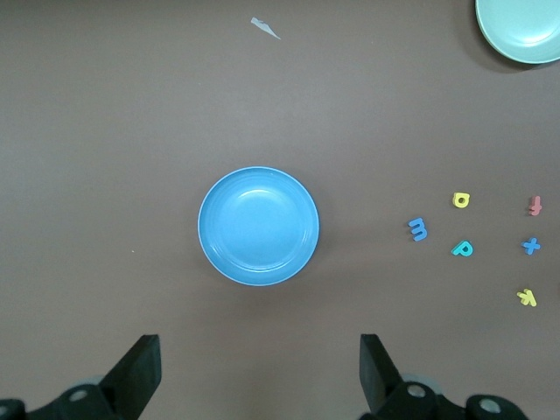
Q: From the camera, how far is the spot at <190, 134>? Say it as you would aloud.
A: twenty-two inches
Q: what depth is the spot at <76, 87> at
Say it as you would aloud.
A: twenty-one inches
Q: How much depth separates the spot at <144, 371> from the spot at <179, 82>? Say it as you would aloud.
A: sixteen inches
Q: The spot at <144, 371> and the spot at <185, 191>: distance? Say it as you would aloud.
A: eighteen inches
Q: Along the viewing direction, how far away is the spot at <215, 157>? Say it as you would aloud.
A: twenty-two inches
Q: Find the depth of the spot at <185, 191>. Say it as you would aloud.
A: twenty-two inches
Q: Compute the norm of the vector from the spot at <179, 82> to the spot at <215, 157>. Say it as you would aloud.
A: five inches
